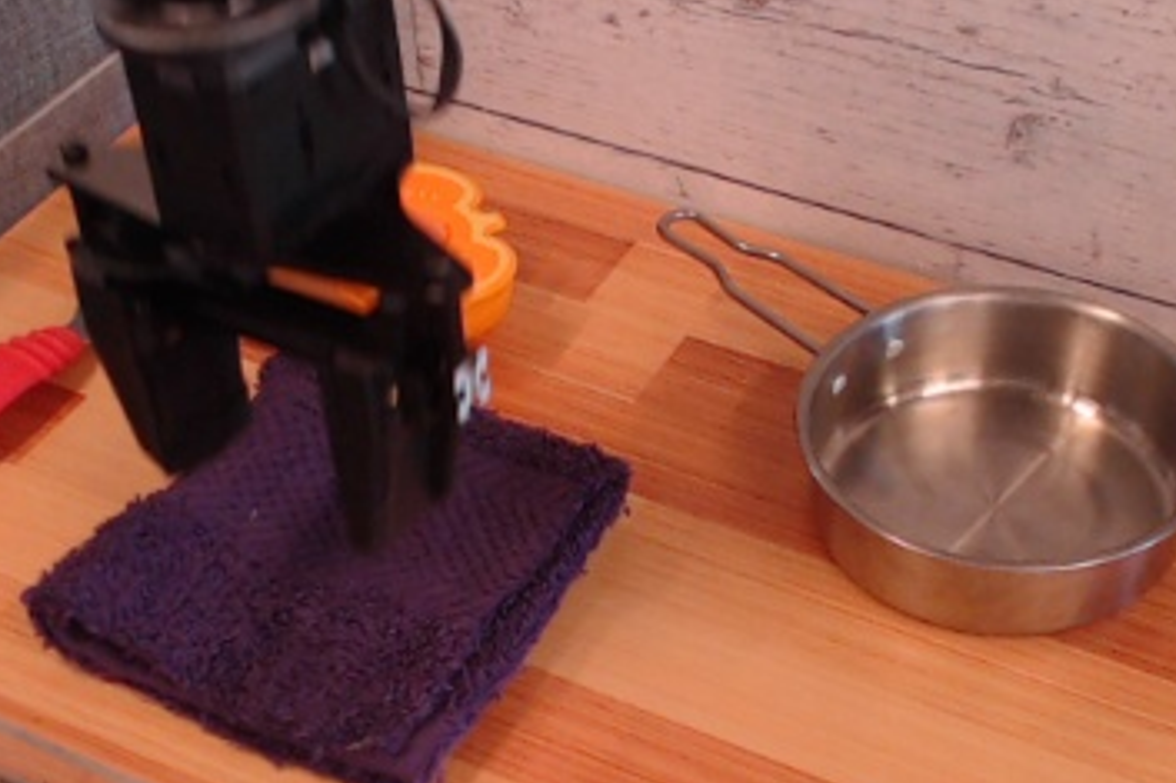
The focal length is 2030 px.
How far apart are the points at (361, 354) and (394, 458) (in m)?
0.023
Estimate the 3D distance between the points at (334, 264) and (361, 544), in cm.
6.3
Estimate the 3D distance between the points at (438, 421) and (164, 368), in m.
0.060
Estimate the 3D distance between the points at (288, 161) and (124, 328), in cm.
5.9
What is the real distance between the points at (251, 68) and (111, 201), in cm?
5.5
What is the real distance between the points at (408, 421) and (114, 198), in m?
0.073
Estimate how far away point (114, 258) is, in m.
0.406
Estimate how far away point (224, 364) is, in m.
0.435
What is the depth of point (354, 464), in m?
0.393
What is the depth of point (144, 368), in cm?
41.4
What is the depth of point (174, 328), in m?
0.418
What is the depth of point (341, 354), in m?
0.377
